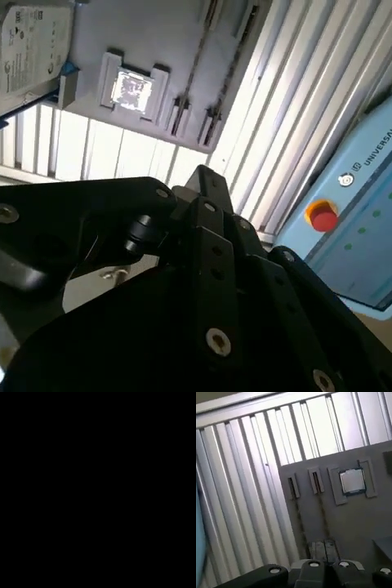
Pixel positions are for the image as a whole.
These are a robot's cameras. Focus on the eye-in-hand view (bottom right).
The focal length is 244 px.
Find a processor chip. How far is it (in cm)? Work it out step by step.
Pixel: (353, 481)
Edges: (350, 469), (354, 493)
Size in the image = sqrt((354 - 350)^2 + (493 - 469)^2) = 24 px
True size: about 3.6 cm
Depth = focal length * true size / size in the image = 244 * 3.6 / 24 = 36.6 cm
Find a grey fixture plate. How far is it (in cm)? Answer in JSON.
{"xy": [355, 521], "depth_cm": 37.2}
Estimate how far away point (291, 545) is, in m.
0.380
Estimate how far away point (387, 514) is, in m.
0.372
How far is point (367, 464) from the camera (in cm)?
35.9
